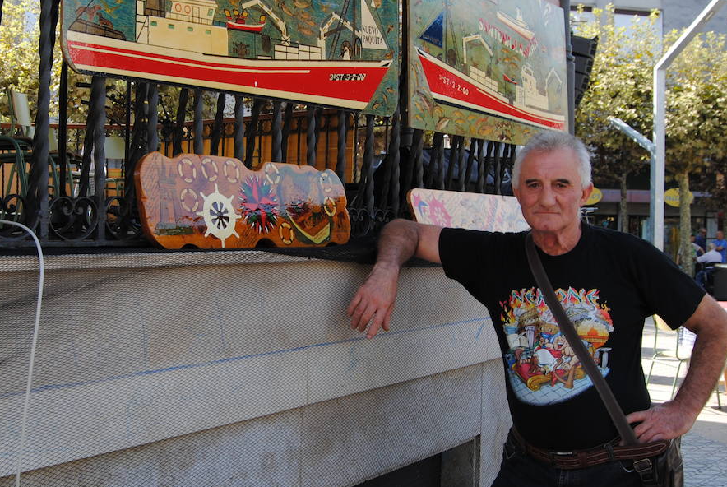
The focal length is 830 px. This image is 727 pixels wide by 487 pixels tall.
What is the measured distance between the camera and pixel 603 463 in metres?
2.75

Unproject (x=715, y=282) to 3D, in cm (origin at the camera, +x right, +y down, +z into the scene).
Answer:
(778, 86, 1926)

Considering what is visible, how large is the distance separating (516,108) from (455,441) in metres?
1.88

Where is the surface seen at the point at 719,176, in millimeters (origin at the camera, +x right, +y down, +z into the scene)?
(12836, -2444, 31359)

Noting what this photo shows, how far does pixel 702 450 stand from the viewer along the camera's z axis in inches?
310

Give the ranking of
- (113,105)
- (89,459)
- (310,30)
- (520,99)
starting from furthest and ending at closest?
1. (113,105)
2. (520,99)
3. (310,30)
4. (89,459)

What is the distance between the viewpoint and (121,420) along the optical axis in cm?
219

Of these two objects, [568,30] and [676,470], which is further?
[568,30]

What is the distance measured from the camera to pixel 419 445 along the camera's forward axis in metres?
3.60

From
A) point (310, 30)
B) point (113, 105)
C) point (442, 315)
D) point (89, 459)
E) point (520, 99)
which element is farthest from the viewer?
point (113, 105)

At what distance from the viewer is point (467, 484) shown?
4092 mm

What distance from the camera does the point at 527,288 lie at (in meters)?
2.86

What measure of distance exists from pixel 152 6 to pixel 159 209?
614mm

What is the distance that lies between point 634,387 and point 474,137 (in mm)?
1810

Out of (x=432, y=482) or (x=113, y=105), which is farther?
(x=113, y=105)

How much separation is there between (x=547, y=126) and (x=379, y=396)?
2399 mm

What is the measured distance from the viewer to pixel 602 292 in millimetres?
2776

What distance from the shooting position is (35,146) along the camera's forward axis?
2.32 metres

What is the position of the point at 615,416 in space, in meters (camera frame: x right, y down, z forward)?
(0.80, 0.55, 2.73)

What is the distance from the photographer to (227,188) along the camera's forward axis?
108 inches

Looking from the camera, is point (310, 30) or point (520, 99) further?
point (520, 99)

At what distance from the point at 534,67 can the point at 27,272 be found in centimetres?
353

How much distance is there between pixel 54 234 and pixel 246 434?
0.89m
